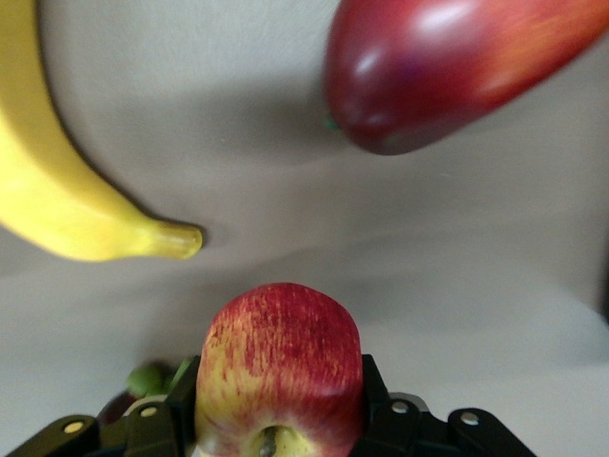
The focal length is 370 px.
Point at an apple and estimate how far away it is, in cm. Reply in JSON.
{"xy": [280, 378], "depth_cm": 12.1}
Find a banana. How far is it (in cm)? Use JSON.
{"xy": [58, 204], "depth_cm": 15.2}
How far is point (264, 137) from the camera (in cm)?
16.8
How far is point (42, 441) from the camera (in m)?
0.10
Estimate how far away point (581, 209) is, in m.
0.19
